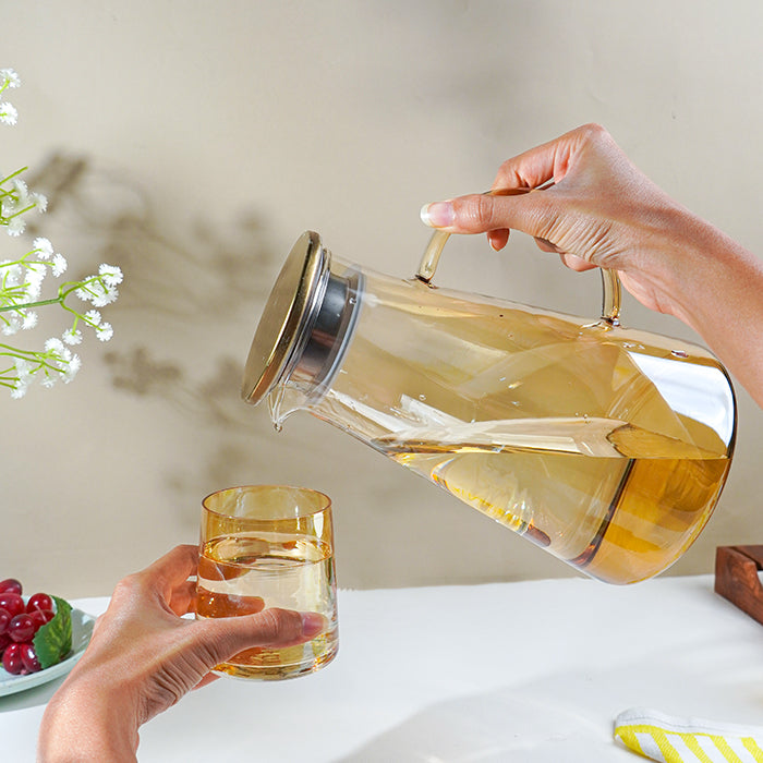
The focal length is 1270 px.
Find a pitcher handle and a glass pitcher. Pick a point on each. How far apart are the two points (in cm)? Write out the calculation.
Pitcher handle: pixel (606, 275), depth ≈ 70.2 cm
Glass pitcher: pixel (508, 406), depth ≈ 64.2 cm
Offset in the image plane ≈ 9.3 cm
Depth offset = 70.2 - 64.2 = 6.0 cm
Distance = sqrt(offset in the image plane^2 + depth offset^2) = sqrt(9.3^2 + 6.0^2) = 11.1 cm
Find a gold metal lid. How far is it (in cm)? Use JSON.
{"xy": [285, 316], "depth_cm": 61.4}
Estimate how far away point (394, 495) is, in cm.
96.1
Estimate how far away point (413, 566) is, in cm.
97.5
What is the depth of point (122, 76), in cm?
86.0
